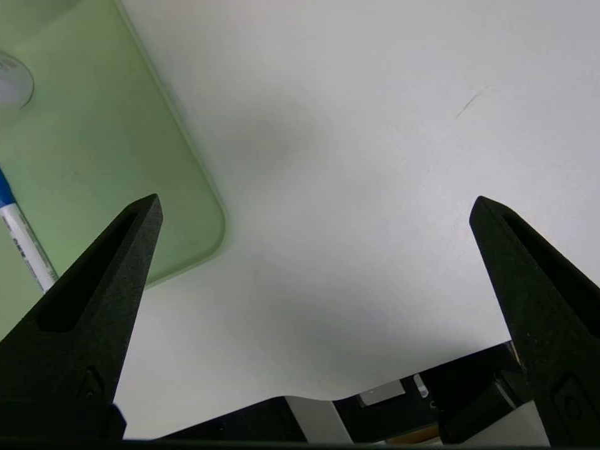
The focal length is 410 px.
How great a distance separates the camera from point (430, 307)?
33.8 centimetres

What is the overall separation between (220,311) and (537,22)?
0.327 m

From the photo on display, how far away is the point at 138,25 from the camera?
1.022ft

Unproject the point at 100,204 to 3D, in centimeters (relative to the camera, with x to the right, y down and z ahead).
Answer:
(-17.3, -1.8, 34.3)

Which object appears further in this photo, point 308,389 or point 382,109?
point 308,389

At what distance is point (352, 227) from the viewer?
0.330 metres

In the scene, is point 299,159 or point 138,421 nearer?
point 299,159

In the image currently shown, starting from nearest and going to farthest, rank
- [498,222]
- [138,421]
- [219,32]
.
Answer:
[498,222] → [219,32] → [138,421]

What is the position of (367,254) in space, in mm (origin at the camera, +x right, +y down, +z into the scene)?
(55, 24, 333)

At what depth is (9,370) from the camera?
0.068 metres

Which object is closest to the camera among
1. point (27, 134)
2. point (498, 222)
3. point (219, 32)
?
point (498, 222)

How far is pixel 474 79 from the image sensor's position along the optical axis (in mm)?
299

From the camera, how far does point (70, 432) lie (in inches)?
2.37

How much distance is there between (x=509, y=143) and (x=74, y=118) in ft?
1.132

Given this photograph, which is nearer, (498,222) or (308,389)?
(498,222)

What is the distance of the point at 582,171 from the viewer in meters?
0.306

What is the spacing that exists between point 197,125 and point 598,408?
12.10 inches

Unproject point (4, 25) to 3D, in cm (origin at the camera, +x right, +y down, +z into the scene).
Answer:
(-24.2, -16.3, 31.8)

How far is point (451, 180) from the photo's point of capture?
0.315 meters

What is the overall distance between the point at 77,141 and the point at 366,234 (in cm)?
25.4

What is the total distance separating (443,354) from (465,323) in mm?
32

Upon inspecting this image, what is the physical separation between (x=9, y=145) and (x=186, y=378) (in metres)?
0.261

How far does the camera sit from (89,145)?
33.3 cm
